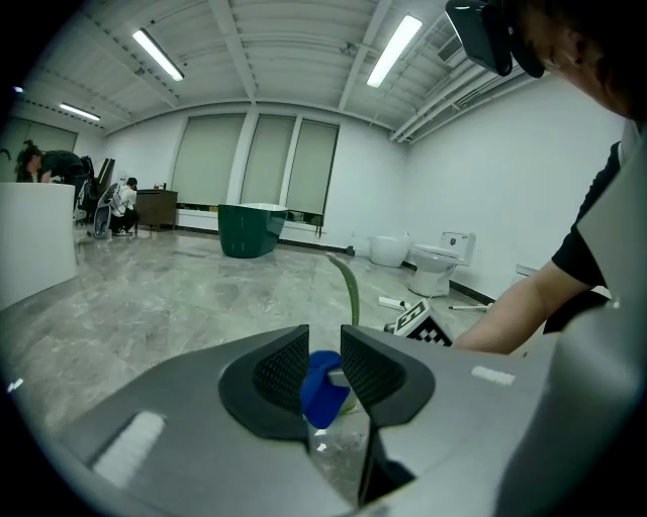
Operator: What's the camera's distance to point column 338, row 180? (Unit: meters) Format: JSON
Robot: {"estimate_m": 2.65}
Operator: what depth is point column 367, row 268 at
(Unit: meters) Format: JSON
Robot: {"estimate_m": 1.98}
Operator: Quick one: depth of point column 278, row 170? (Unit: meters) Format: JSON
Robot: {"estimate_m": 2.61}
Operator: how far away is point column 337, row 243 from the camera in this shot
(Unit: meters) Format: JSON
Robot: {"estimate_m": 2.87}
Operator: Tell me how much more distant point column 362, row 163 is than point column 433, row 335. (Unit: meters) Format: JSON
Robot: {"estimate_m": 2.48}
Operator: What distance is there between point column 278, row 170 and point column 367, row 268? (Unit: meters) Format: JSON
Robot: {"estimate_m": 2.37}
